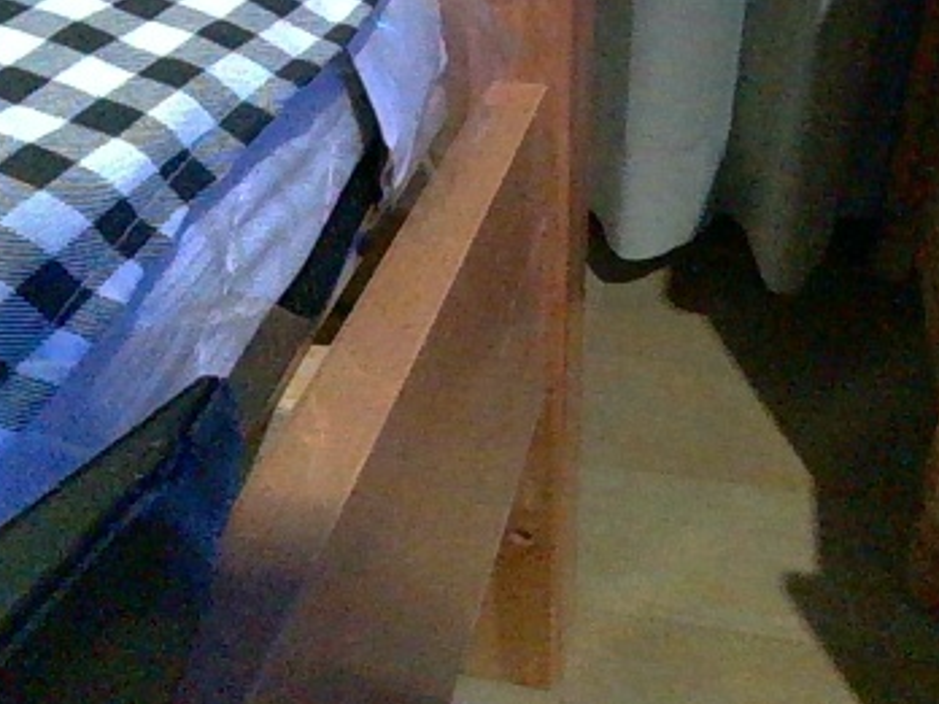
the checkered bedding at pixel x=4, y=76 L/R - left
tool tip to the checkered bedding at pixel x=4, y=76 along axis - 0.112 m
